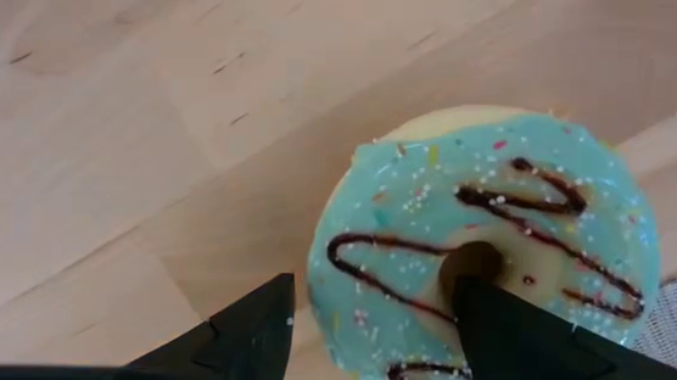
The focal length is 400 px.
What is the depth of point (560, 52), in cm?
10.0
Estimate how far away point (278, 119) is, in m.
0.106
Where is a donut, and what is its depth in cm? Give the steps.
Pixel: (497, 178)
Opposite edges: (328, 347), (624, 164)
Span in the image = √((624 - 328)² + (347 - 164)²) = 348 px
True span ≈ 8.0 cm
Distance from the camera = focal length × true span / span in the image = 400 × 8.0 / 348 = 9.2 cm
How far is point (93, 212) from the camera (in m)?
0.113
